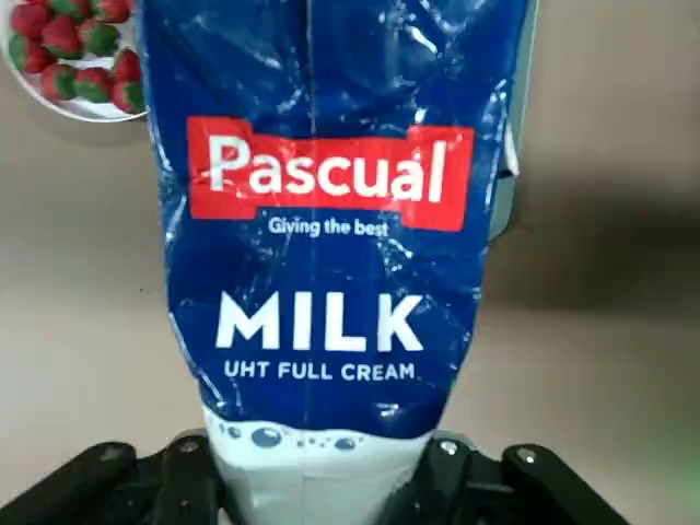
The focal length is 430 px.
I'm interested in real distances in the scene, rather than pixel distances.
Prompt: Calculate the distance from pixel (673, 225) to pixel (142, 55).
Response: 53.8cm

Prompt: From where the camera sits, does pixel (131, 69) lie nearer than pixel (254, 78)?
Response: no

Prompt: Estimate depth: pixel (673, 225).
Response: 45.2cm

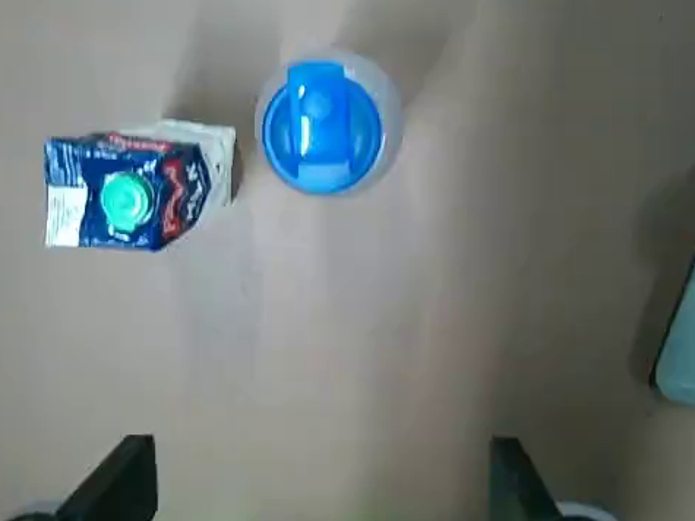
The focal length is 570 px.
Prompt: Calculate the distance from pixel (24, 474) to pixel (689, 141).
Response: 80.9cm

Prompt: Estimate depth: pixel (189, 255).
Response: 58.0cm

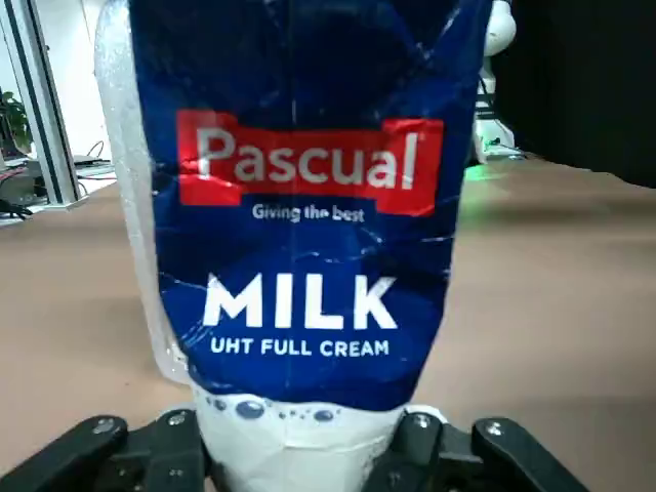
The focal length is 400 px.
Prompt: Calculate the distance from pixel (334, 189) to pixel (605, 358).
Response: 30.6cm

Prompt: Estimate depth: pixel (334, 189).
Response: 7.4cm

